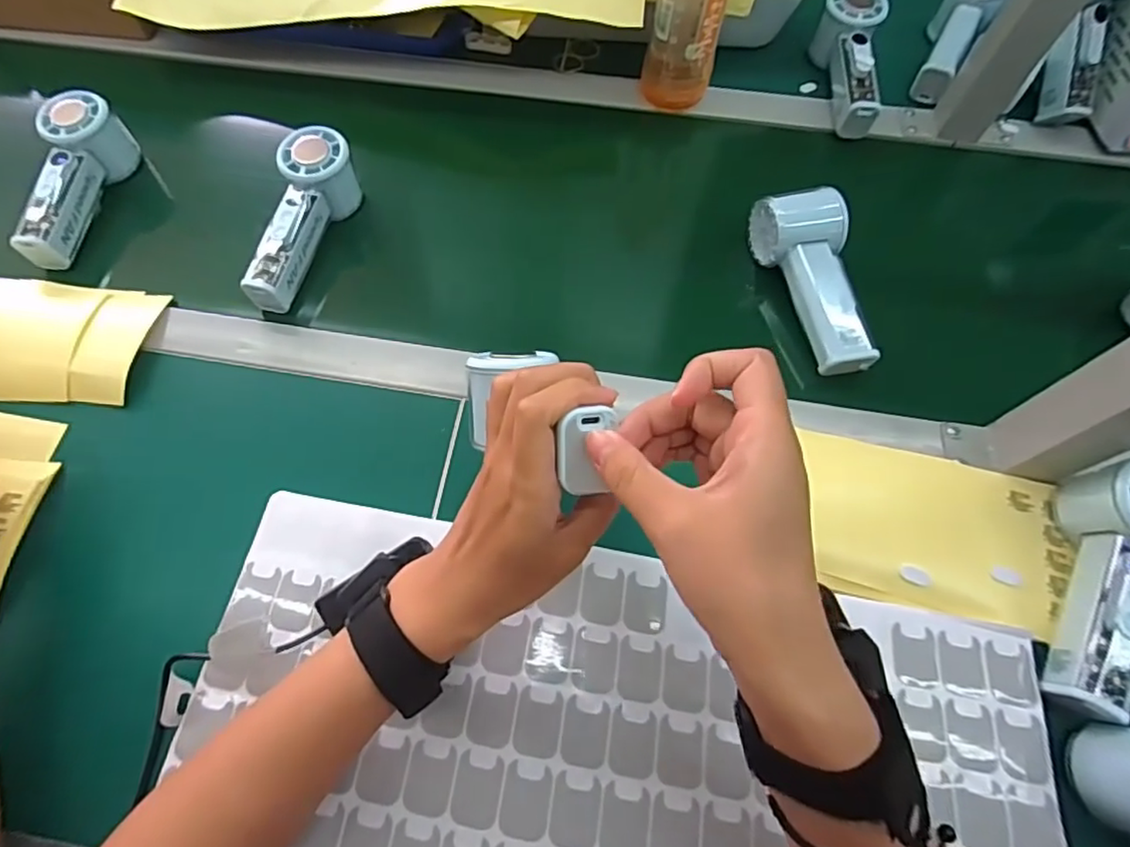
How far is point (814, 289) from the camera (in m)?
0.458
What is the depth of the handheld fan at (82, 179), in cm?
53.2
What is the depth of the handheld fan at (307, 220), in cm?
50.7
